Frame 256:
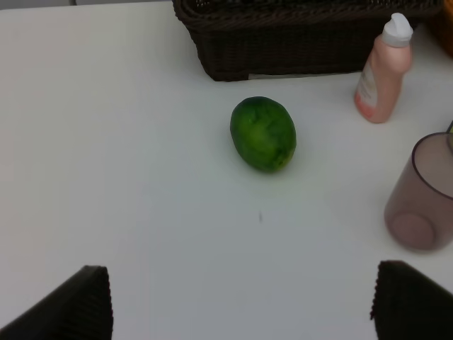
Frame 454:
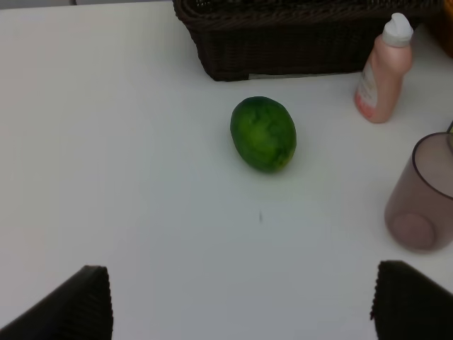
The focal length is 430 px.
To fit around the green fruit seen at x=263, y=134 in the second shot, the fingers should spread 63 millimeters.
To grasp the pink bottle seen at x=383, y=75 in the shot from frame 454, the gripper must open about 41 millimeters.
